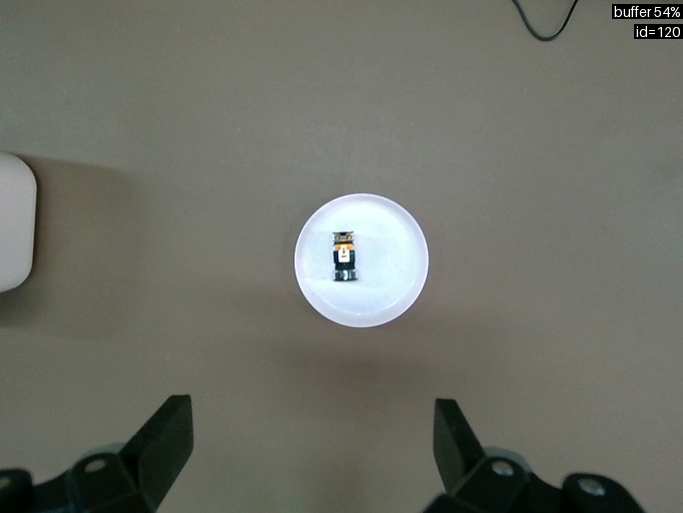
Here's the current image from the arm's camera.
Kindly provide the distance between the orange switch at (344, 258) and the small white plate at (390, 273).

7.0 cm or so.

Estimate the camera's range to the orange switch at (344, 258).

Roughly 56.5 cm from the viewpoint.

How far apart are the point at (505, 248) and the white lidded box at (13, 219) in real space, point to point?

Somewhere around 67.6 cm.

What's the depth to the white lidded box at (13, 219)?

55.3 cm from the camera.

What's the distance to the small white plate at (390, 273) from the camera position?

Looks like 58.2 cm.

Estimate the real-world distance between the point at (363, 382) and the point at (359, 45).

approx 47.6 cm

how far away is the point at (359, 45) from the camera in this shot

Around 56.6 cm.

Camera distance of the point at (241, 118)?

The depth is 58.0 cm.

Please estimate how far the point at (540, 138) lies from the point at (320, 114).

Somewhere around 30.6 cm.

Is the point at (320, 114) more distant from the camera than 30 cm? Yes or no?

yes

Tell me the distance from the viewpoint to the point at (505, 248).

I'd say 58.1 cm.

